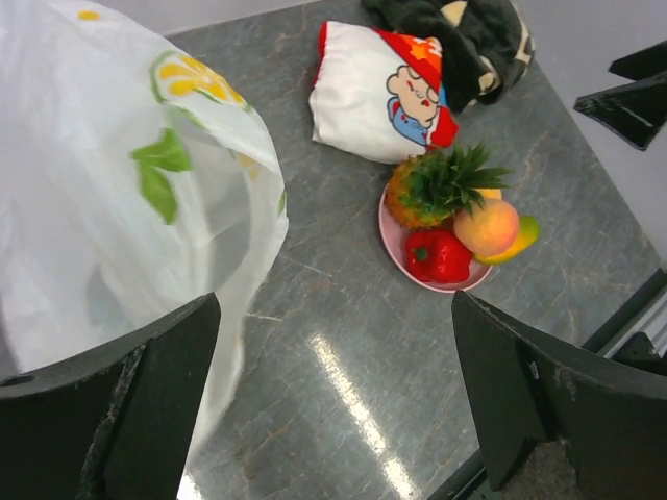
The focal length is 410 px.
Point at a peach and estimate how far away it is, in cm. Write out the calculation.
Pixel: (487, 231)
Edges: (461, 241), (517, 213)
Size in the image = sqrt((517 - 461)**2 + (241 - 213)**2) = 63 px
True size ~ 7.5 cm
Distance = focal length * true size / size in the image = 410 * 7.5 / 63 = 48.8 cm
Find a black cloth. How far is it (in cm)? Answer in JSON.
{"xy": [485, 39], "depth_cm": 65.6}
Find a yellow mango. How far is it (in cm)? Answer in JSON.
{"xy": [528, 228], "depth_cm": 56.8}
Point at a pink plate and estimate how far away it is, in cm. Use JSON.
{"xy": [394, 234], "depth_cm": 57.4}
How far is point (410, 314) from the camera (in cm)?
57.0
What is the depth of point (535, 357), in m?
0.09
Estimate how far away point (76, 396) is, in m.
0.07
